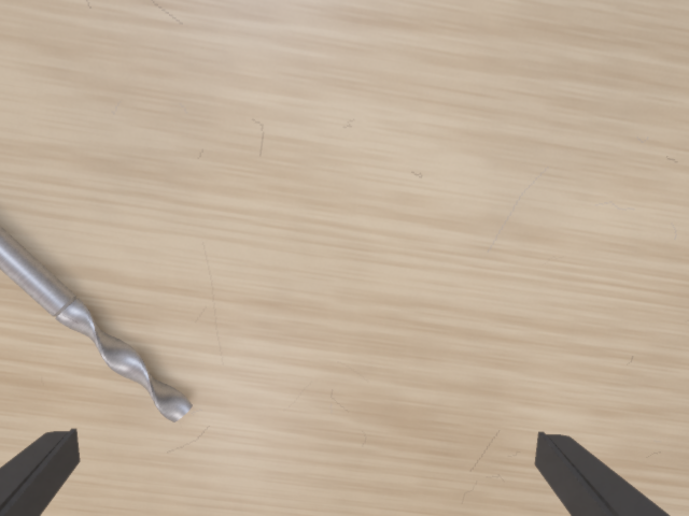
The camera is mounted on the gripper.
Which is more close to camera, the spot at pixel 230,67 or the spot at pixel 200,459?
the spot at pixel 230,67

The spot at pixel 230,67 and the spot at pixel 60,52: distance?
~46mm

Report the point-to-point distance between the spot at pixel 9,161 and the spot at pixel 221,430.
~103mm

Which lies at a shorter distance from the camera: the spot at pixel 345,268 or the spot at pixel 235,2?
the spot at pixel 235,2

How far from the camera would you say the spot at pixel 221,430 is?
~159mm

i need the depth for the spot at pixel 60,52
~129mm

How far back from the lens is the spot at pixel 9,161?
~133mm

